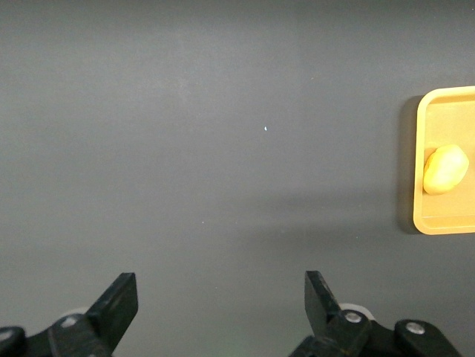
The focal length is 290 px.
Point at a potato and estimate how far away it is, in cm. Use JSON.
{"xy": [445, 168], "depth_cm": 49.5}
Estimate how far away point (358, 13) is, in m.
0.492
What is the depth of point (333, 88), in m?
0.516
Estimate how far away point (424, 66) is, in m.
0.504
